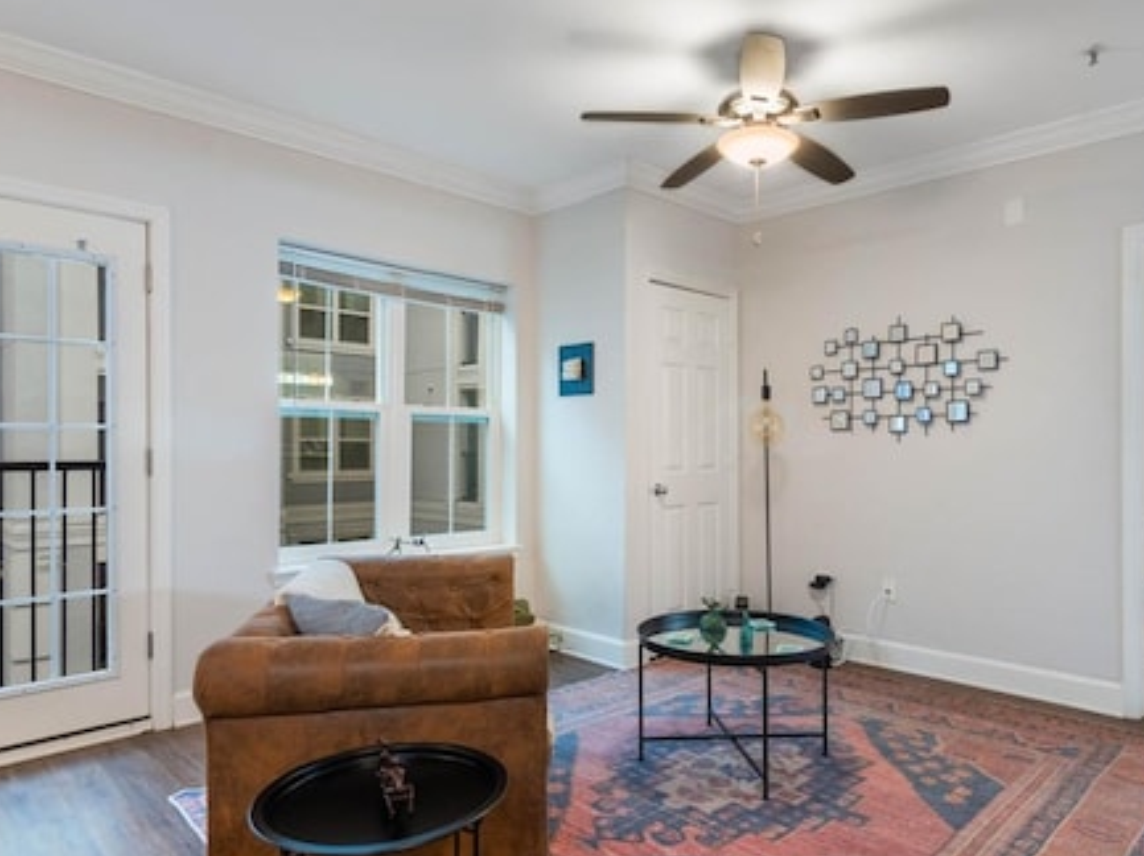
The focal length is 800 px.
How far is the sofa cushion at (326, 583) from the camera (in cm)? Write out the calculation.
Endpoints: (275, 594), (363, 593)
Physical size ≈ 29.3 cm
Size in the image = √((363 − 275)² + (594 − 593)²) = 88 px
Depth = focal length × physical size ÷ size in the image = 800 × 29.3 ÷ 88 = 266.4 cm
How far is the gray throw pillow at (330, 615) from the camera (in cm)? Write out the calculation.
Endpoints: (285, 609), (392, 621)
Physical size ≈ 29.5 cm
Size in the image = √((392 − 285)² + (621 − 609)²) = 108 px
Depth = focal length × physical size ÷ size in the image = 800 × 29.5 ÷ 108 = 218.5 cm
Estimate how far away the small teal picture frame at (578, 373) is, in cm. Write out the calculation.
Endpoints: (575, 343), (575, 396)
Physical size ≈ 30.8 cm
Size in the image = 396 − 343 = 53 px
Depth = focal length × physical size ÷ size in the image = 800 × 30.8 ÷ 53 = 464.9 cm
